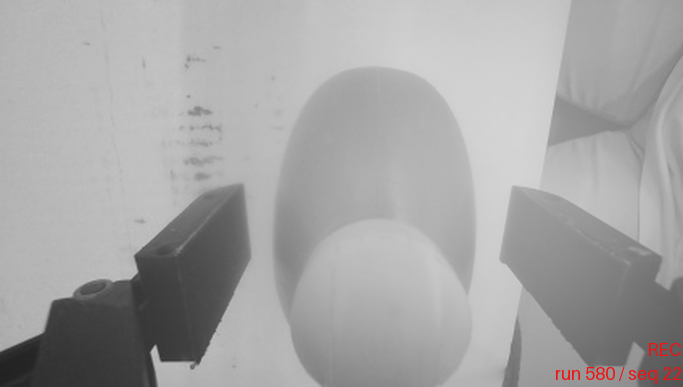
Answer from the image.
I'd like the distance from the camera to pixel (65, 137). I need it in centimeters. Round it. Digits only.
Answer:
24
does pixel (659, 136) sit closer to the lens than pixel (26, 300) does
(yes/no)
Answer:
No.
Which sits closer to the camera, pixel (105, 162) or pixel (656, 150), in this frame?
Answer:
pixel (105, 162)
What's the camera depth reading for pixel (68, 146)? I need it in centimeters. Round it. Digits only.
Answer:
25
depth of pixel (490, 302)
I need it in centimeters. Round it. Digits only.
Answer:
26
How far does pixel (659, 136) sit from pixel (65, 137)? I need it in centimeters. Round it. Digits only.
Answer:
52
